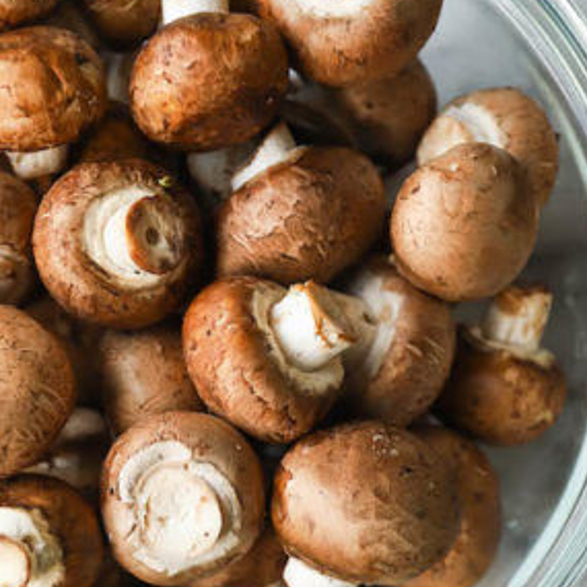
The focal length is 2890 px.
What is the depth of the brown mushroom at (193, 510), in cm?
63.3
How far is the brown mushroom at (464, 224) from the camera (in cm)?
63.5
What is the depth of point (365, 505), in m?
0.632
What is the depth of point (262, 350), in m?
0.632
